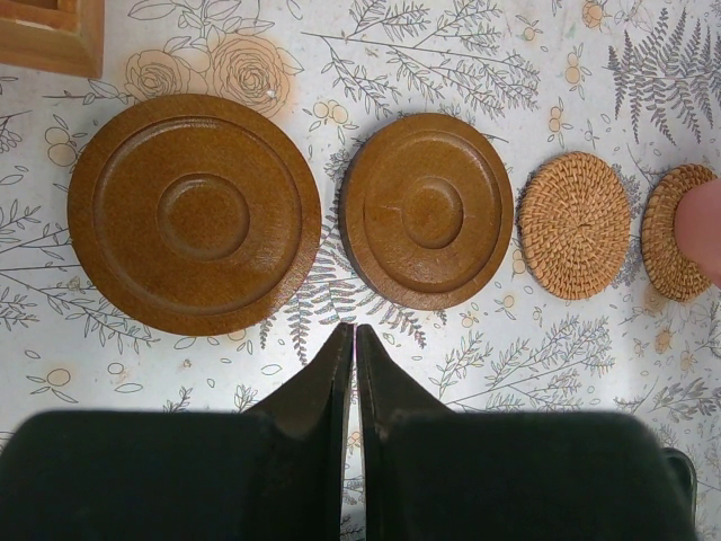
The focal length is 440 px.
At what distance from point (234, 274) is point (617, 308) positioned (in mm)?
279

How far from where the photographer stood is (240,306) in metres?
0.207

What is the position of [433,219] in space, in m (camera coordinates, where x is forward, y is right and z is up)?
(0.251, 0.040, 0.033)

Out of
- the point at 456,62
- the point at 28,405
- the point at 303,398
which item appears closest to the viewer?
the point at 303,398

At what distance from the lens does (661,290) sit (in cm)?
33.6

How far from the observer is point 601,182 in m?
0.298

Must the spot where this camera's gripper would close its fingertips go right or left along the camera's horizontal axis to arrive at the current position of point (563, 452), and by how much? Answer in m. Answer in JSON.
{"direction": "right", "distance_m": 0.019}

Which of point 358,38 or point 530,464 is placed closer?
point 530,464

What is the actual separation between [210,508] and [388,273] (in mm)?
210

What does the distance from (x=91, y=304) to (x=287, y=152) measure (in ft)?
0.369

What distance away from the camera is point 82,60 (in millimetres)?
166

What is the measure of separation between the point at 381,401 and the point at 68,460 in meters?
0.056

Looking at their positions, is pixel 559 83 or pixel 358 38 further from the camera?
pixel 559 83

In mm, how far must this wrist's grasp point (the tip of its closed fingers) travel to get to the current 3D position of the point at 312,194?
91

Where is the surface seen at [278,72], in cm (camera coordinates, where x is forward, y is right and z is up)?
(21.5, -4.2, 10.1)

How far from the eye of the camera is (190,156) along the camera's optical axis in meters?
0.195

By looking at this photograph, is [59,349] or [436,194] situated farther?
[436,194]

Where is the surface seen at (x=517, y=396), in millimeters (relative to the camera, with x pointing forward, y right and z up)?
(295, 104, -81)

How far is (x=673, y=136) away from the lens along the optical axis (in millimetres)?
331

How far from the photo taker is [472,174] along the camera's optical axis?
25.4 cm

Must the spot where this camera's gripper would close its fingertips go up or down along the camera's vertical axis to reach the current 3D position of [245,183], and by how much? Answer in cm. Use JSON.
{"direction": "up", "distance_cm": 6.2}

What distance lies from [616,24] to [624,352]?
9.29 inches

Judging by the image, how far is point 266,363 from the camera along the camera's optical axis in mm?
227

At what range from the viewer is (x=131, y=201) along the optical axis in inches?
7.38

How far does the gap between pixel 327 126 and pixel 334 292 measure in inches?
3.43

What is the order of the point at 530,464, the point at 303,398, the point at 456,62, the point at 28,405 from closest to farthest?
the point at 530,464, the point at 303,398, the point at 28,405, the point at 456,62

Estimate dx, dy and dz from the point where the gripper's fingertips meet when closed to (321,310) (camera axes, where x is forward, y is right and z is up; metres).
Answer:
(0.086, -0.019, 0.000)
